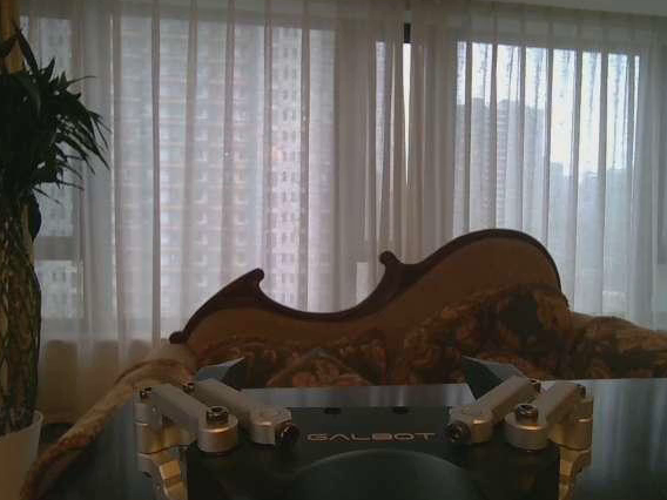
Seen from the camera, point (223,262) lies further off than point (186,333) by about 2.0 ft.
Measured from the camera, point (437,369) is 5.4 ft away.
The scene depth at point (296,52) is 8.1 ft.
